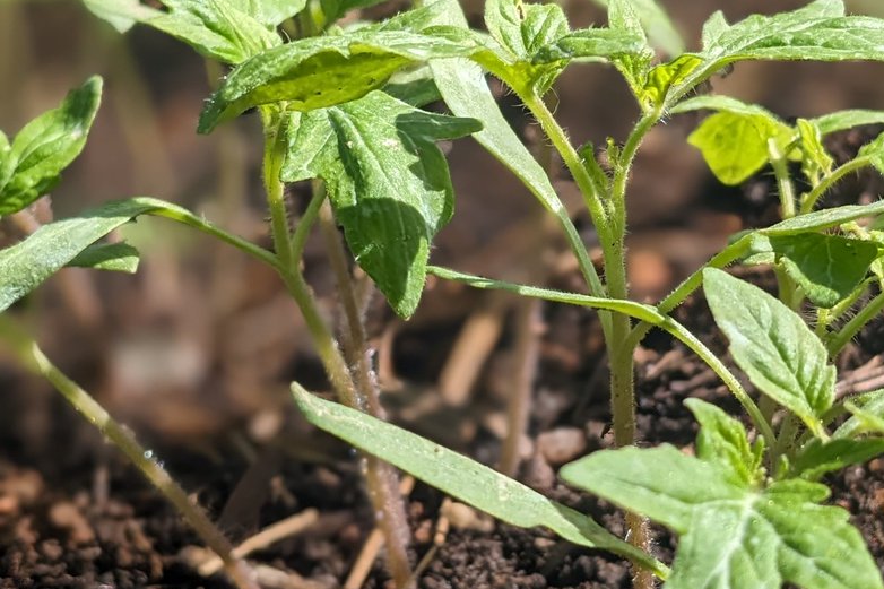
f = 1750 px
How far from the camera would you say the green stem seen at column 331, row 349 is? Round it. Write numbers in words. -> Eighteen centimetres
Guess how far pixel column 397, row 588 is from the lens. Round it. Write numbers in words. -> Twenty-one centimetres
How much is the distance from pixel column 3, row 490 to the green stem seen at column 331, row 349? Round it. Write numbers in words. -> Seven centimetres
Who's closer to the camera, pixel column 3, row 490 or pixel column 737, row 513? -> Pixel column 737, row 513
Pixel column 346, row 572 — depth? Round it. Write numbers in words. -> Twenty-one centimetres
